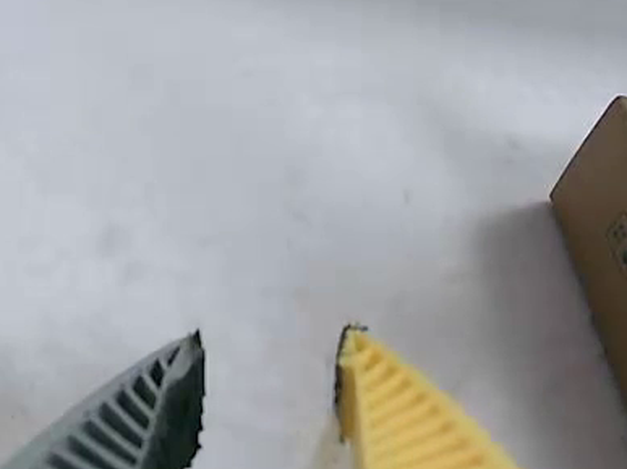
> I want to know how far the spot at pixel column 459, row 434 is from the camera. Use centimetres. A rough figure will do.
around 12 cm
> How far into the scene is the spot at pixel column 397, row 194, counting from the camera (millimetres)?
around 254 mm
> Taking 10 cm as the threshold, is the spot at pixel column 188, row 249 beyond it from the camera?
yes
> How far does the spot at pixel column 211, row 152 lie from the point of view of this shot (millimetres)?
around 242 mm
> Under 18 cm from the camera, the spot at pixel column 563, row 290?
no
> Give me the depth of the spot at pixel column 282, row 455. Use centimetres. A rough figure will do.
around 20 cm
